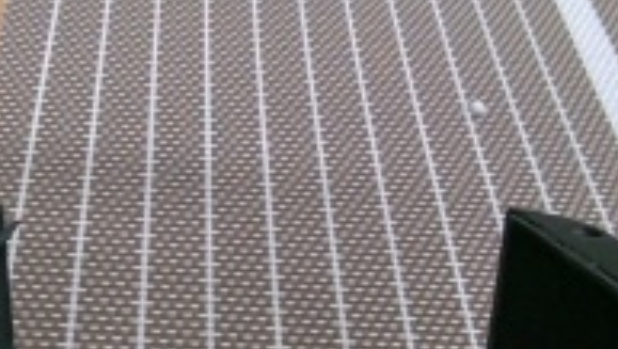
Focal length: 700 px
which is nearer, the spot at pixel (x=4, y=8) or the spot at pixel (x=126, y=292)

The spot at pixel (x=126, y=292)

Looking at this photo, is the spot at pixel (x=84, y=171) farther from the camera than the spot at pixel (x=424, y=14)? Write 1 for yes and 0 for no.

0

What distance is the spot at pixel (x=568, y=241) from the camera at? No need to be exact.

4 in

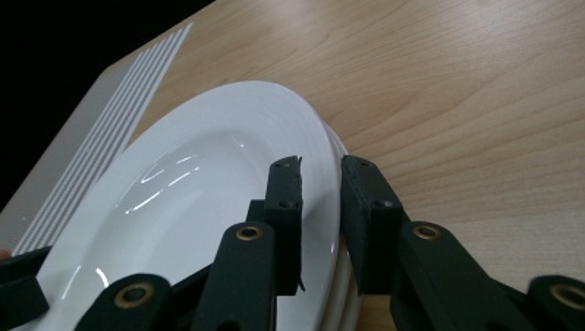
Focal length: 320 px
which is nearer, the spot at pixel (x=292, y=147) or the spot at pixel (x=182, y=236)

The spot at pixel (x=292, y=147)

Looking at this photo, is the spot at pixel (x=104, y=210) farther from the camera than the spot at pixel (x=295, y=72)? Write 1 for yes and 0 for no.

0

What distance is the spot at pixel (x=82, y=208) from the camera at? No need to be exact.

9 in

